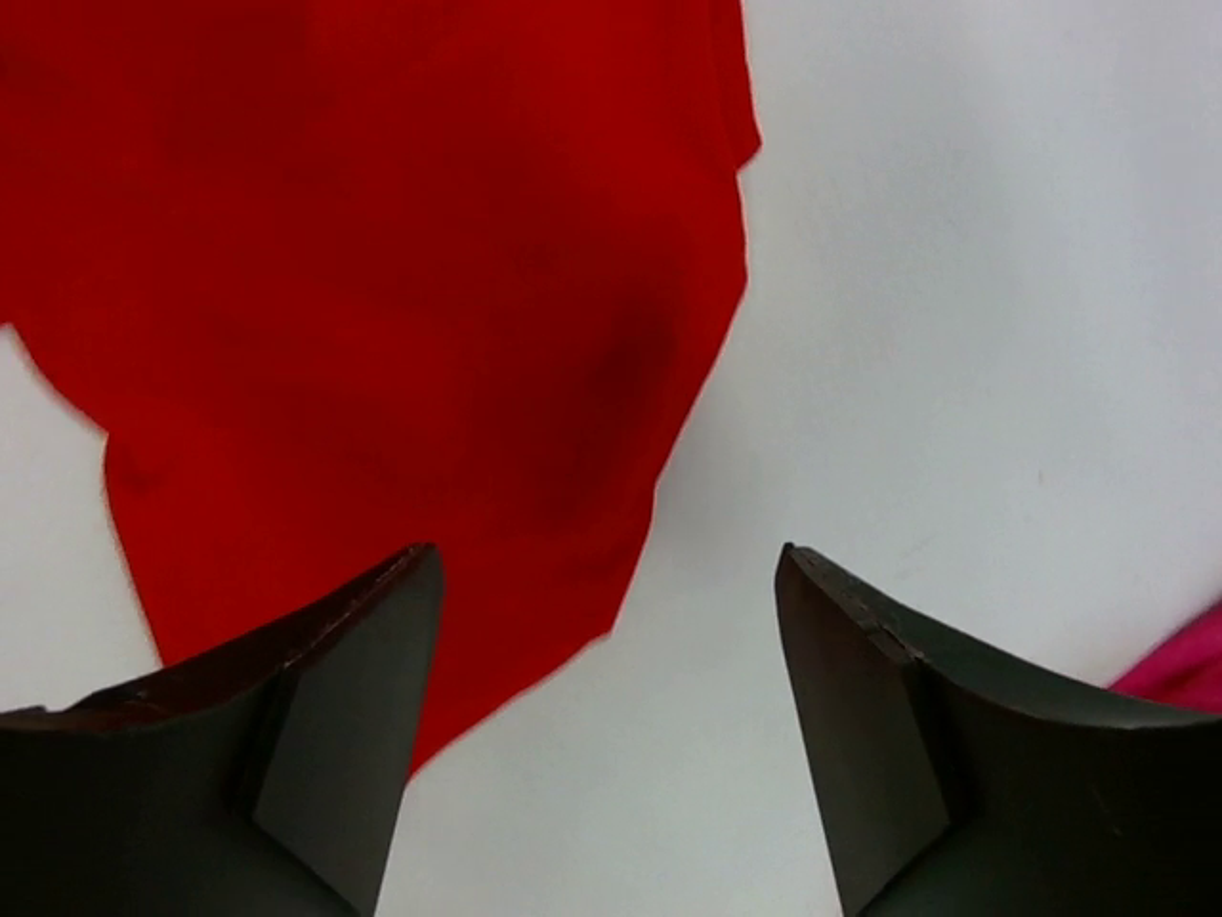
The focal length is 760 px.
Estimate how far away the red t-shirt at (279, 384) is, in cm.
21.0
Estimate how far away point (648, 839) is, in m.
0.34
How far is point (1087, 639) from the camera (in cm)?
34.6
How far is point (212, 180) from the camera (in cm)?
17.8
